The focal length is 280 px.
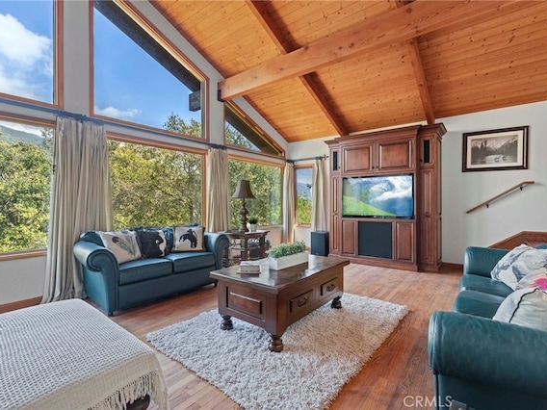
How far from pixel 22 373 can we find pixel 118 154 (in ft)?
11.1

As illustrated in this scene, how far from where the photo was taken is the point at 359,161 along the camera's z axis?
5181 millimetres

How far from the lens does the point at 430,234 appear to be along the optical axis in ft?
15.3

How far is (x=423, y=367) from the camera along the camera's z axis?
76.6 inches

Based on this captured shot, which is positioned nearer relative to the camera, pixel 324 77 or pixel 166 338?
pixel 166 338

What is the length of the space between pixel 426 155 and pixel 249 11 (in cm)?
355

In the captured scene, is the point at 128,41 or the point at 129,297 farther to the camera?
the point at 128,41

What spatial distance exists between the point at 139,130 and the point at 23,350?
3433mm

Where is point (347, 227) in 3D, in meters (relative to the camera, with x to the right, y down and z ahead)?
(1.41, 0.43, 5.34)

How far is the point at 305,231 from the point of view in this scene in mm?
6745

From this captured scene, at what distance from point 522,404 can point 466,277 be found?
1.60m

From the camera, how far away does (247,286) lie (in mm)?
2206

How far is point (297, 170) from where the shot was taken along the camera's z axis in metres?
6.91

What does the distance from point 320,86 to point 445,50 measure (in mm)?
1884

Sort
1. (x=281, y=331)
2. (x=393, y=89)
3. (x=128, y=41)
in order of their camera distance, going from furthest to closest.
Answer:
(x=393, y=89)
(x=128, y=41)
(x=281, y=331)

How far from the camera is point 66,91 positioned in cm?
324

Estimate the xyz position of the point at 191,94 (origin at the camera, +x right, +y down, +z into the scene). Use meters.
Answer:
(-1.43, -1.91, 4.74)

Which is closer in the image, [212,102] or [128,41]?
[128,41]

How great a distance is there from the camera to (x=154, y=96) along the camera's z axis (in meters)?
4.22

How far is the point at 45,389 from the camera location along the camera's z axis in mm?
899

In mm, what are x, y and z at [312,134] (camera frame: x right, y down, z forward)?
(893, -1638, 6399)

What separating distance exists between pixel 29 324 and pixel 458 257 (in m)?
5.75

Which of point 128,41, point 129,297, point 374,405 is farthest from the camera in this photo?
point 128,41
